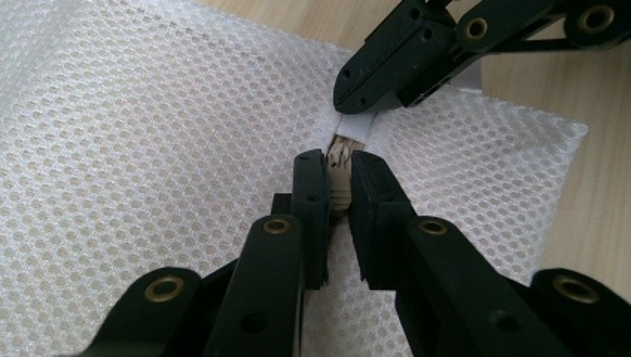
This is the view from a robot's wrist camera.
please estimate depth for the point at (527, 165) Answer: 5.0 inches
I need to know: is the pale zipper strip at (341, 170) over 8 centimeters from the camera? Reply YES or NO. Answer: YES
